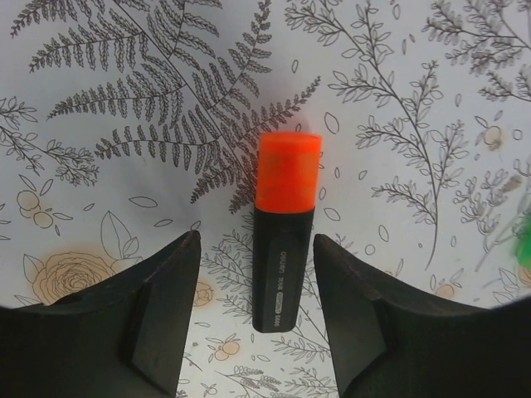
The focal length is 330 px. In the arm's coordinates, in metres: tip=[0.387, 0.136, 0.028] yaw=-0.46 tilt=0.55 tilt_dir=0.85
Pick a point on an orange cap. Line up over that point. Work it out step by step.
Orange cap: at (288, 170)
Where the gripper would land: (256, 241)
Offset right in the picture ~ 0.012 m
Offset up in the picture ~ 0.034 m
Picture right, in the arm's axes = (cos(yaw), sin(yaw)) = (cos(-0.46), sin(-0.46)) = (0.896, -0.444)
Picture up, in the arm's axes = (-sin(yaw), cos(yaw)) = (0.444, 0.896)
Move = offset right * picture right + offset up * picture up = 0.012 * (0.896, -0.444) + 0.034 * (0.444, 0.896) = (0.026, 0.025) m
New position = tip + move = (0.387, 0.136) + (0.026, 0.025) = (0.413, 0.161) m
Length of the move = sqrt(0.026**2 + 0.025**2) = 0.036 m
Already lined up (within 0.02 m)? 0.036 >= 0.02, so no
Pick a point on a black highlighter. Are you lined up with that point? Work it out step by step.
Black highlighter: at (282, 274)
Where the gripper would land: (256, 241)
Offset right in the picture ~ 0.012 m
Offset up in the picture ~ -0.018 m
Picture right, in the arm's axes = (cos(yaw), sin(yaw)) = (cos(-0.46), sin(-0.46)) = (0.896, -0.444)
Picture up, in the arm's axes = (-sin(yaw), cos(yaw)) = (0.444, 0.896)
Move = offset right * picture right + offset up * picture up = 0.012 * (0.896, -0.444) + (-0.018) * (0.444, 0.896) = (0.003, -0.021) m
New position = tip + move = (0.387, 0.136) + (0.003, -0.021) = (0.390, 0.115) m
Length of the move = sqrt(0.003**2 + (-0.021)**2) = 0.021 m
Lined up (within 0.02 m)? 0.021 >= 0.02, so no
